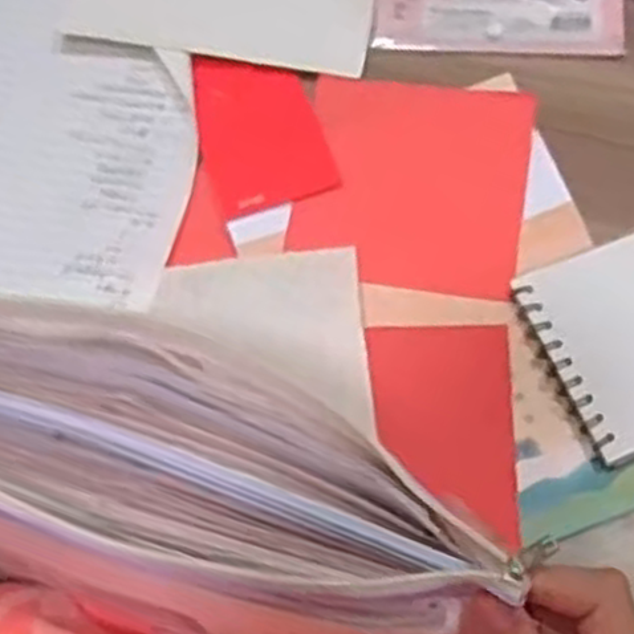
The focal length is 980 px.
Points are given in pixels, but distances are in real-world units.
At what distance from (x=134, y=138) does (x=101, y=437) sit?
33.0cm

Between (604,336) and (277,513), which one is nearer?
(277,513)

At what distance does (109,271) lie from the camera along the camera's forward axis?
622 mm

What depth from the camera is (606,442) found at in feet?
1.788

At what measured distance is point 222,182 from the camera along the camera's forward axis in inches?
25.37

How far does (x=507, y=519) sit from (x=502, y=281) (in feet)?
0.479

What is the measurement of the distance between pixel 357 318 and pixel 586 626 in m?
0.291

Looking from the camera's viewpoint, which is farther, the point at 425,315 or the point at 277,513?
the point at 425,315

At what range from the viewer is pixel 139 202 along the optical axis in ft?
2.127

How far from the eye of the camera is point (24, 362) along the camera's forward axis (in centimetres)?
39.4

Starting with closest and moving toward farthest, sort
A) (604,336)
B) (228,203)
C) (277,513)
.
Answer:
(277,513) < (604,336) < (228,203)

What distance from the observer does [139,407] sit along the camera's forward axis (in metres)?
0.387

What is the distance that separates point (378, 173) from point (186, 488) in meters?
0.322

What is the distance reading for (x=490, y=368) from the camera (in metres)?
0.582

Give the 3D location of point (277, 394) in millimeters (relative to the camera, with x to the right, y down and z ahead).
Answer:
(-15, 31, 382)

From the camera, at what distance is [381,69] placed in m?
0.672

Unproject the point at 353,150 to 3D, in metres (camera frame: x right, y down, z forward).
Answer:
(0.024, -0.107, 0.646)

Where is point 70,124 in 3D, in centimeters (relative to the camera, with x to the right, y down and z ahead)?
(-16.4, -12.7, 67.5)

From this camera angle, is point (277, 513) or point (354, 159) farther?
point (354, 159)

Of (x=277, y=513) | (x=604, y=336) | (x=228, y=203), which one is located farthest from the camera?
(x=228, y=203)

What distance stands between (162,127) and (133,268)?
0.107 metres

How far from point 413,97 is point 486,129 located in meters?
0.054

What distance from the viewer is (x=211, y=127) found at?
2.176ft
